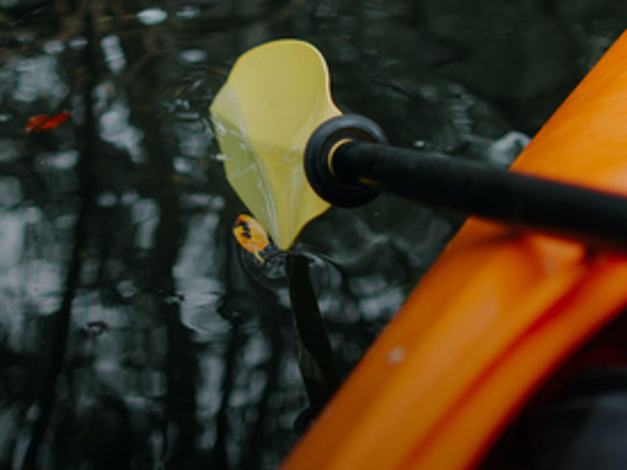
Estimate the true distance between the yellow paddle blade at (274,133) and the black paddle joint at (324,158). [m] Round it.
My estimate is 0.15 metres.
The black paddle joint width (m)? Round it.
About 0.07 metres.
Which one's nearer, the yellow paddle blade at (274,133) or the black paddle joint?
Should be the black paddle joint.
